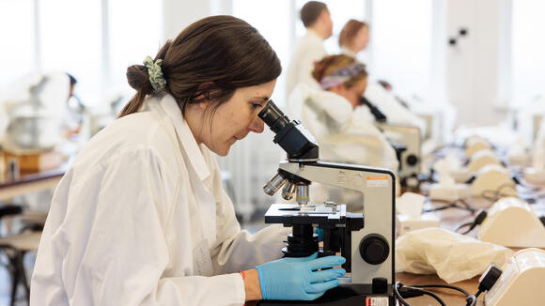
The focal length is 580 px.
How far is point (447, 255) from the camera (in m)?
1.266
